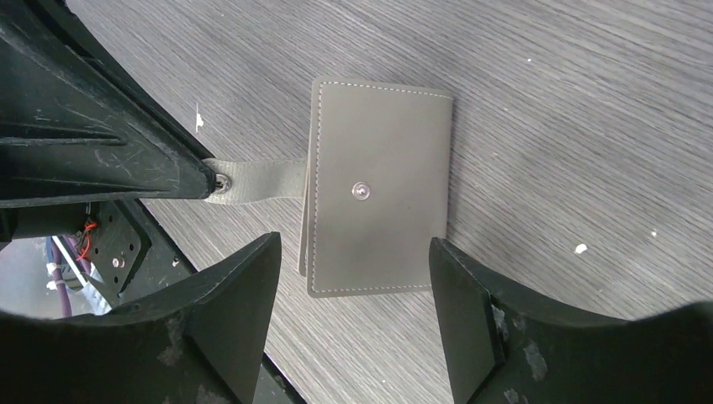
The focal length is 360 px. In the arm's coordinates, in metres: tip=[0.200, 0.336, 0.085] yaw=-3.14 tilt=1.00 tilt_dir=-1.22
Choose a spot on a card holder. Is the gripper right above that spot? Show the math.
Card holder: at (387, 151)
Where the gripper would land: (387, 239)
Offset right in the image ≈ 0.001 m
Offset up in the image ≈ 0.043 m
Image right, in the arm's axes = (cos(yaw), sin(yaw)) = (cos(-3.14), sin(-3.14)) = (-1.000, -0.002)
Image up, in the arm's axes = (-sin(yaw), cos(yaw)) = (0.002, -1.000)
Move = offset right × image right + offset up × image up = 0.001 × (-1.000, -0.002) + 0.043 × (0.002, -1.000) = (-0.001, -0.043) m
New position = tip + move = (0.200, 0.336) + (-0.001, -0.043) = (0.199, 0.293) m
Length of the move = √((-0.001)² + (-0.043)²) = 0.043 m
Lined up (within 0.02 m)? 0.043 ≥ 0.02, so no
